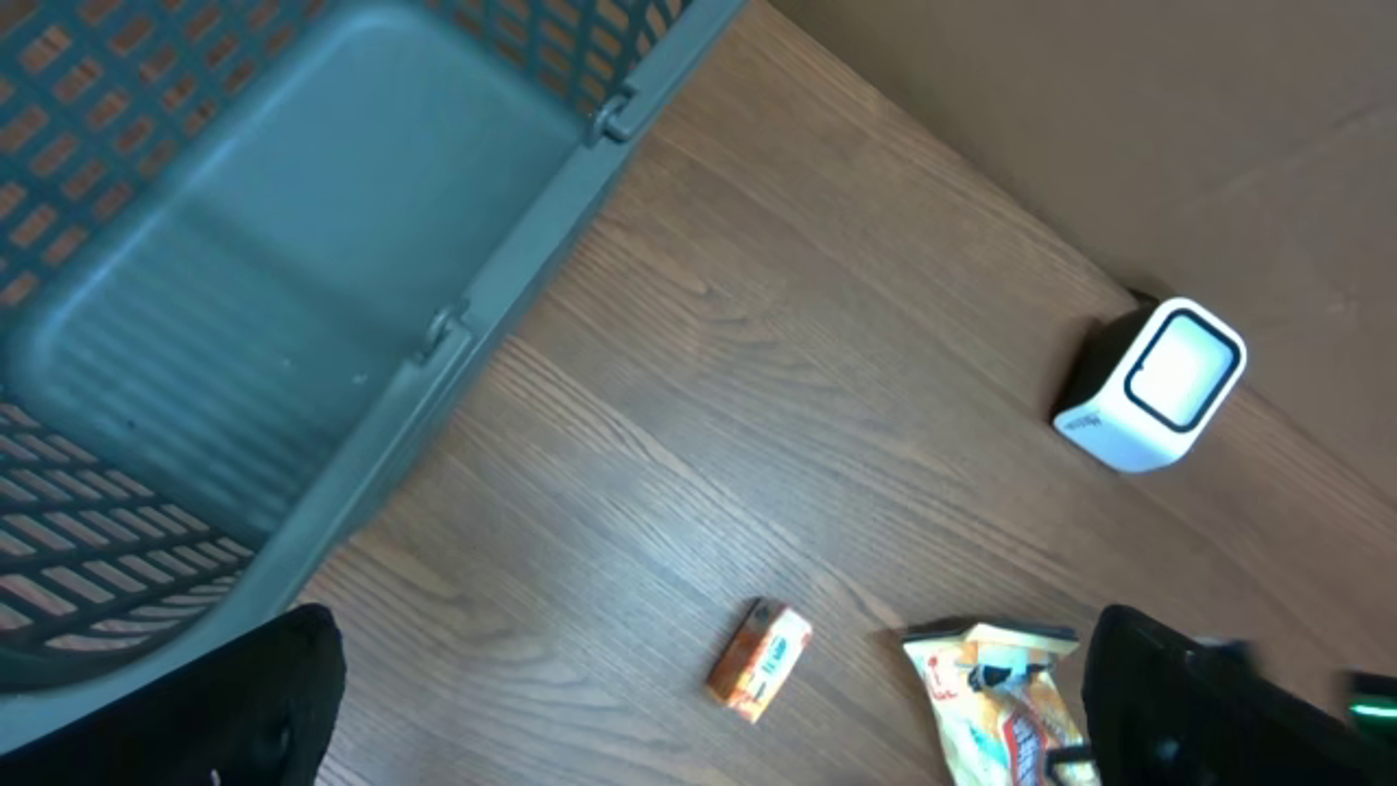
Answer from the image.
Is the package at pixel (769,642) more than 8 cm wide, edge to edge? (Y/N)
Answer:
N
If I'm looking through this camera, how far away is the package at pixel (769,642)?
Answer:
47.9 cm
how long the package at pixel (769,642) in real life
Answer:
7.4 cm
